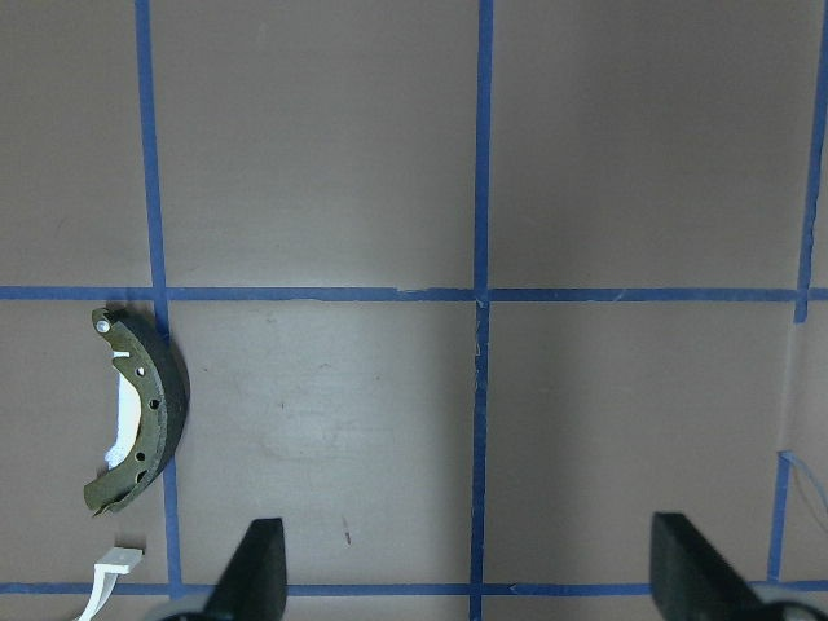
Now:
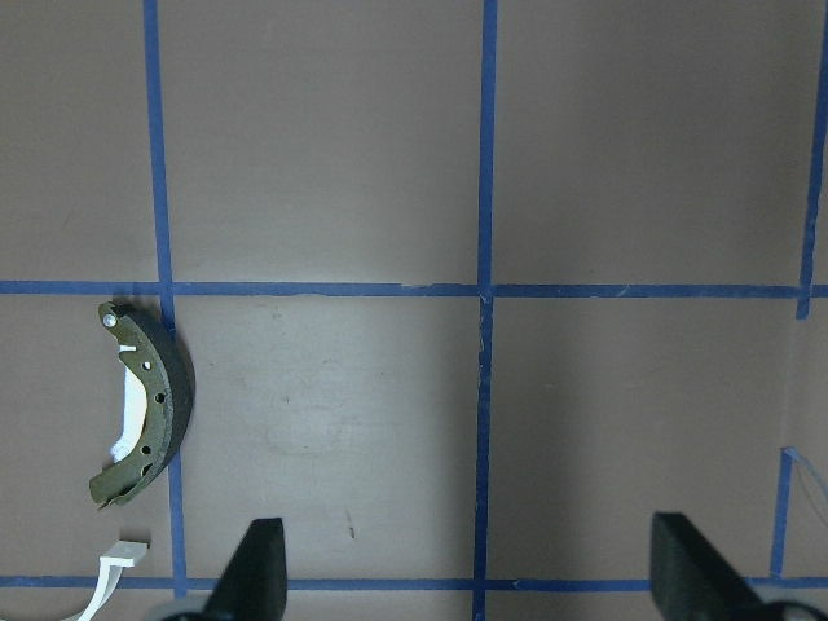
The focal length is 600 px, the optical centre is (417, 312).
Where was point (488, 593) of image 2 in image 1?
[485, 598]
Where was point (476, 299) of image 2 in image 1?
[472, 303]
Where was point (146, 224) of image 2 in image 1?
[139, 229]
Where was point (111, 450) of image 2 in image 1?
[106, 457]
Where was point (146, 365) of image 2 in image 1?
[140, 371]
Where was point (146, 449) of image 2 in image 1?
[141, 456]
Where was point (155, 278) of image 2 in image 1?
[149, 284]
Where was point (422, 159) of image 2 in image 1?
[417, 163]
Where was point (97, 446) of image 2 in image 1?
[91, 453]
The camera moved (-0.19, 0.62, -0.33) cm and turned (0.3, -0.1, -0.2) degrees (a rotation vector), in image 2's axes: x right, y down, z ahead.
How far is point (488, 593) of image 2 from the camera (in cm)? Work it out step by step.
Same point in image 1: (485, 598)
Lens distortion: small
Corrected for the turn = (485, 598) rotated by (-0.3, 0.1, 0.2) degrees = (485, 602)
Shift in y = 602 - 593 = 9 px, too small to triangulate
Depth by eye ≈ 48.5 cm
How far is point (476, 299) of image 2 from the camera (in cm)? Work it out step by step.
Same point in image 1: (472, 303)
Lens distortion: small
Corrected for the turn = (472, 303) rotated by (-0.3, 0.1, 0.2) degrees = (473, 306)
Shift in y = 306 - 299 = 7 px, too small to triangulate
Depth by eye ≈ 45.1 cm
